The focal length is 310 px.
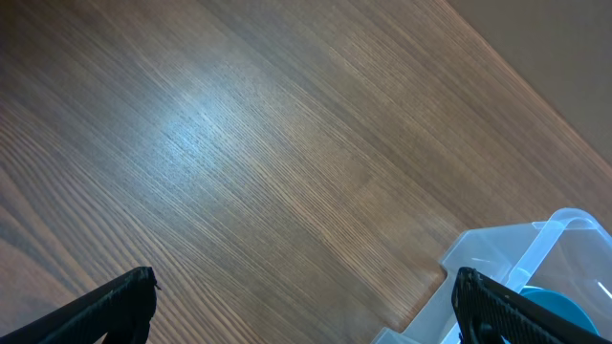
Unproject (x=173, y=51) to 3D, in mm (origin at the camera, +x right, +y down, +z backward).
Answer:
(-159, -145, -367)

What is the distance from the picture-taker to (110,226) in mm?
323

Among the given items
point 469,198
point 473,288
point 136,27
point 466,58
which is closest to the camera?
point 473,288

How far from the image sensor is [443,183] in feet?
1.32

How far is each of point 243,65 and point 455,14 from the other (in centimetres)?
32.3

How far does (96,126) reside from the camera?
0.34m

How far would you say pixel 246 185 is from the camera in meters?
0.36

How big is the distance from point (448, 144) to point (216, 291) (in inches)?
13.45

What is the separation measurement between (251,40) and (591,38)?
0.54 meters

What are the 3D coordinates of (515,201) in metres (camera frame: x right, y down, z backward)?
(0.285, 0.039, -0.419)

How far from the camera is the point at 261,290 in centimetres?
34.0

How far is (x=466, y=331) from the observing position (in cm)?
8.8

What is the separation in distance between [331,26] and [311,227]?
10.47 inches

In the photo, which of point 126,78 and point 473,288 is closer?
point 473,288

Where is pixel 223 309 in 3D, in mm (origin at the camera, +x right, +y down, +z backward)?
(-90, 146, -330)

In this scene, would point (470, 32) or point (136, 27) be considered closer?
point (136, 27)

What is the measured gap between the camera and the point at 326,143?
15.08 inches

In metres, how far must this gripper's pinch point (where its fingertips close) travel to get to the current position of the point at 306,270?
0.27

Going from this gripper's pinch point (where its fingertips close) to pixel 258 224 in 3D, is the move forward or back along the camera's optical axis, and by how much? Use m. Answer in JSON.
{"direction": "forward", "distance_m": 0.257}

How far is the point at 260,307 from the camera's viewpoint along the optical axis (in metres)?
0.34

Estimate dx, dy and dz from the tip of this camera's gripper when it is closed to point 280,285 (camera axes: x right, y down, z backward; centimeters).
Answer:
(-2.8, 9.1, -25.0)

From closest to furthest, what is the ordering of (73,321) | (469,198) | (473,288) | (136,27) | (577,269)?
(73,321)
(473,288)
(577,269)
(136,27)
(469,198)

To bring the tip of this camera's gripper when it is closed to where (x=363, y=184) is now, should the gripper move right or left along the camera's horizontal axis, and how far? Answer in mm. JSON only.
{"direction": "right", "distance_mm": 71}

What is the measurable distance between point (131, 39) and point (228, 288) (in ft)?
1.01

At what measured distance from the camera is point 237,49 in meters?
0.38

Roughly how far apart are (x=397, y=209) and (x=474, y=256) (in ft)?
0.35

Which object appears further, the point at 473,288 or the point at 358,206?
the point at 358,206
